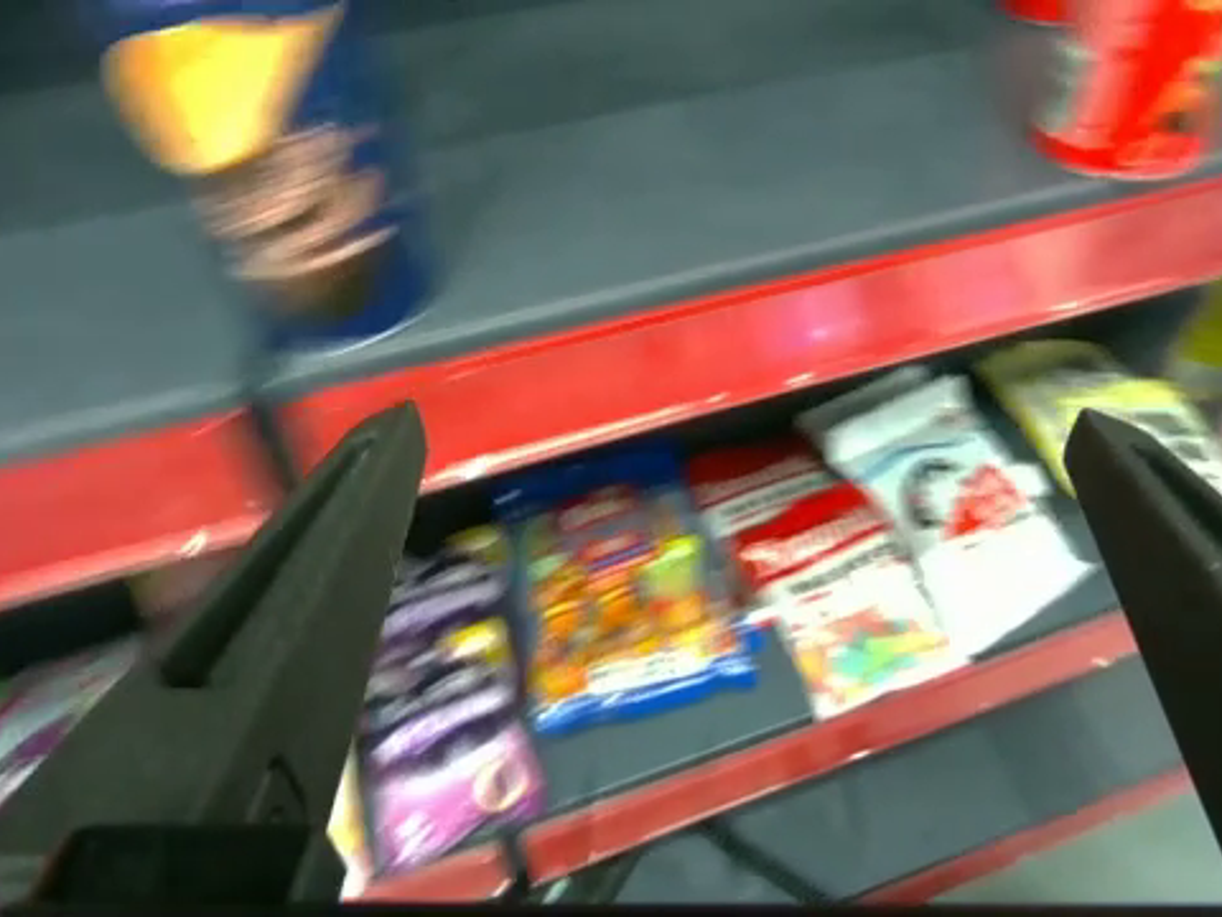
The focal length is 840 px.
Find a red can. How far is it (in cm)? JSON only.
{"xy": [1129, 126], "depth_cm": 31.7}
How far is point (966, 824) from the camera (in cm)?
94.7
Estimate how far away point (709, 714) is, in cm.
61.0
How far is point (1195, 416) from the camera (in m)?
0.782
